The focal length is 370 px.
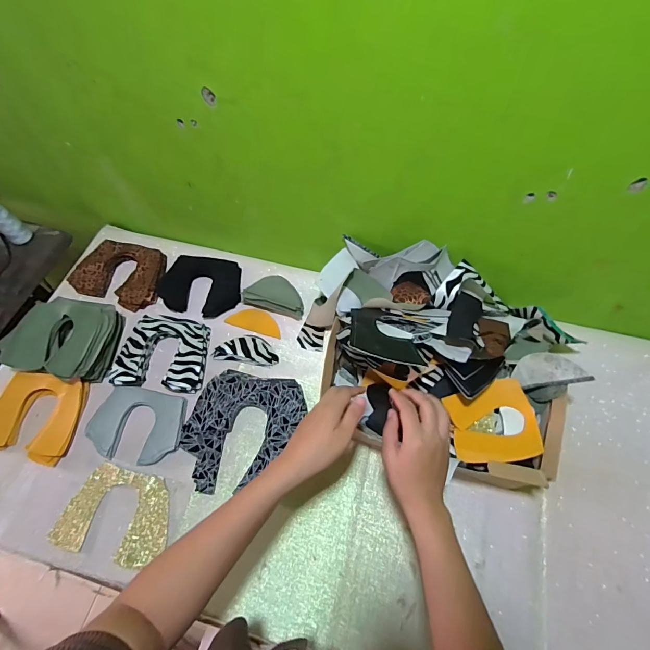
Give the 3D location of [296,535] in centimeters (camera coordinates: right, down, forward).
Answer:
(-4.3, 31.2, 54.5)

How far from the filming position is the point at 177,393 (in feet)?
2.093

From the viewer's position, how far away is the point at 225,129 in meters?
0.541

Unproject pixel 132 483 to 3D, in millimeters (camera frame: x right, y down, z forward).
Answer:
(-303, 249, 579)

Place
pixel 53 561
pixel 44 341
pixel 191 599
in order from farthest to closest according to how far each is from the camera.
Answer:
pixel 44 341 → pixel 53 561 → pixel 191 599

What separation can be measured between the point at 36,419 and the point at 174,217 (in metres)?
0.445

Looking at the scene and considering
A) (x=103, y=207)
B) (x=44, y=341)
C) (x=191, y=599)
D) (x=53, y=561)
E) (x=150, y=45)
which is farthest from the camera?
(x=103, y=207)

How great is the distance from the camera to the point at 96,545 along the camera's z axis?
1.776ft

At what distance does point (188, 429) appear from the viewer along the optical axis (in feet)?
1.967

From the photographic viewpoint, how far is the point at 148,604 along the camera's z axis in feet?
1.075

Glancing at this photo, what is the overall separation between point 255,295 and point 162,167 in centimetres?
27.3

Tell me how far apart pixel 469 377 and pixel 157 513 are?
1.676 ft

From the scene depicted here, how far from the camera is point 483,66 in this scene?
39.9 centimetres

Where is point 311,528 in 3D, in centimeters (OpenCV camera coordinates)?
(-2.1, 30.4, 55.0)

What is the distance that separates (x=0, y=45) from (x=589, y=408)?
1073 millimetres

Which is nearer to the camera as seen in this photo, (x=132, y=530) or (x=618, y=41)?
(x=618, y=41)

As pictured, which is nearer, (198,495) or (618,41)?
(618,41)

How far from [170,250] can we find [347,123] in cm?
48.5

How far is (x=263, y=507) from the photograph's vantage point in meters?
0.389

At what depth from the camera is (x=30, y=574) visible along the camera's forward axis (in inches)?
43.71

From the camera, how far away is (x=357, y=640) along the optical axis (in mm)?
486

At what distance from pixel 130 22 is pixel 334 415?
1.781 feet

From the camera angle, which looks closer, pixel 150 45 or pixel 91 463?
pixel 150 45
